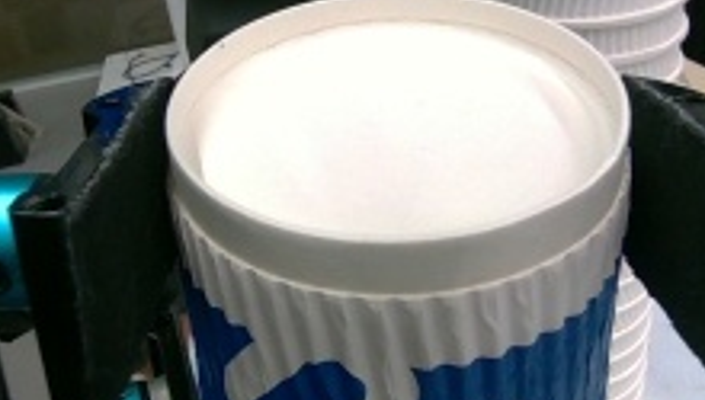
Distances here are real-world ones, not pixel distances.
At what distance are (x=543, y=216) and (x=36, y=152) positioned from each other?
7.180ft

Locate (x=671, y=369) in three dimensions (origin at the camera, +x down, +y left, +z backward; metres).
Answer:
(0.091, -0.172, -0.382)

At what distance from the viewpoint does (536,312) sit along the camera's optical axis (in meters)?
0.077

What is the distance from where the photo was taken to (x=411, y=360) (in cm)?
7.6

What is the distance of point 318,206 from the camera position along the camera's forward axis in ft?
0.257

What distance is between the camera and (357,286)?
0.072m

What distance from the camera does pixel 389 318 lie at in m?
0.073

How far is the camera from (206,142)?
8.7 centimetres

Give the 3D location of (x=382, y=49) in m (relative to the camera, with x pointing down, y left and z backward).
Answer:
(-0.023, -0.005, -0.103)

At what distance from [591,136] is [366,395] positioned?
4.2 centimetres

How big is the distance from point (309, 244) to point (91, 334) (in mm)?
27

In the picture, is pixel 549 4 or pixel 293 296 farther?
pixel 549 4

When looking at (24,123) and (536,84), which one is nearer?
(536,84)

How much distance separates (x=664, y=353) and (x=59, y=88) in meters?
2.462

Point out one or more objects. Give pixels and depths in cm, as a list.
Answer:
- cup (398,308): 7.2 cm

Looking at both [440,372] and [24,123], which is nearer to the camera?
[440,372]

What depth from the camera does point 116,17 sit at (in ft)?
8.175

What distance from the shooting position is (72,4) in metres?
2.421
